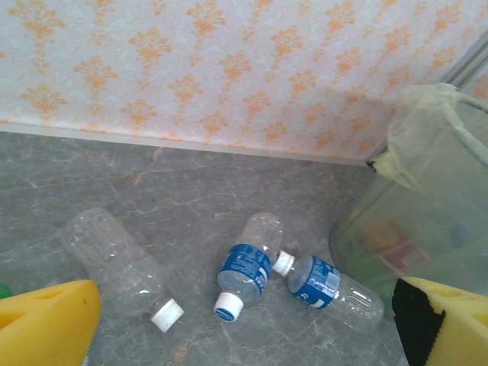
To push the white cap at (x=170, y=313) aside, should the gripper travel along the right or left part of the frame?
Left.

From the camera's viewpoint, on which side of the blue-capped bottle at (x=245, y=274) is the white cap at (x=170, y=313) located: left or right?
Left.

Would it be wrong to call the white cap at (x=170, y=313) the smaller one compared with the blue-capped bottle at (x=245, y=274)?
No.

Which of the white cap at (x=170, y=313) or the blue-capped bottle at (x=245, y=274) would a compact lightbox more easily hold for photographing?
The white cap.

